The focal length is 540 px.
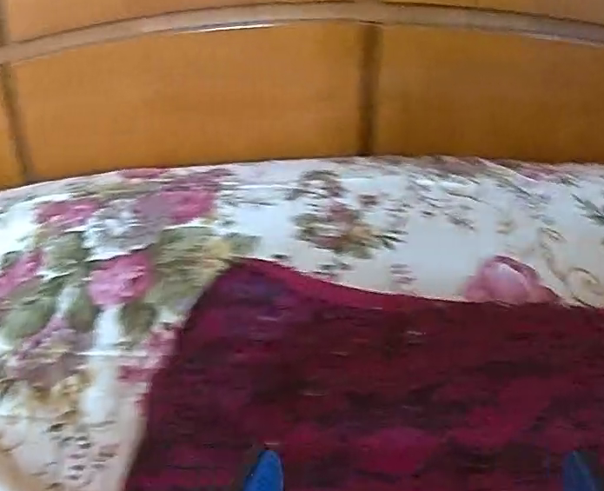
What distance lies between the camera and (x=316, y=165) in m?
0.489

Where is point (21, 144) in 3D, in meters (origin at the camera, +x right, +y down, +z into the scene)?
(-0.324, -0.121, 0.544)

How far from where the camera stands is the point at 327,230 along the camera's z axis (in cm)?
38.1

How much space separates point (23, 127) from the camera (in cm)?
53.3

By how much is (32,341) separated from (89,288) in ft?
0.183

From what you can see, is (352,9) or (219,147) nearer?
(352,9)

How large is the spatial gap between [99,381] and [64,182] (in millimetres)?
283

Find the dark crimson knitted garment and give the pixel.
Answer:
(512, 437)

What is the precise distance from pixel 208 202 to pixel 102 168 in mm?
205

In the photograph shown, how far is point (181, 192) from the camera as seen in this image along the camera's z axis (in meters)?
0.443

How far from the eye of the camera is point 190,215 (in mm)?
409

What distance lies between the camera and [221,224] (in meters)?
0.396

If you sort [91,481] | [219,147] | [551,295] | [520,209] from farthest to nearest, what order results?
[219,147]
[520,209]
[551,295]
[91,481]

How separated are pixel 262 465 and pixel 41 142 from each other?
0.549 meters

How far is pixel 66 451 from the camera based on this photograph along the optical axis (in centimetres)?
24.8

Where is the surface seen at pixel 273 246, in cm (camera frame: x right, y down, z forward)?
(-2.0, 0.0, 37.0)

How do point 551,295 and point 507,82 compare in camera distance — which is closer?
point 551,295

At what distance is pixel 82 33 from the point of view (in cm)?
48.0
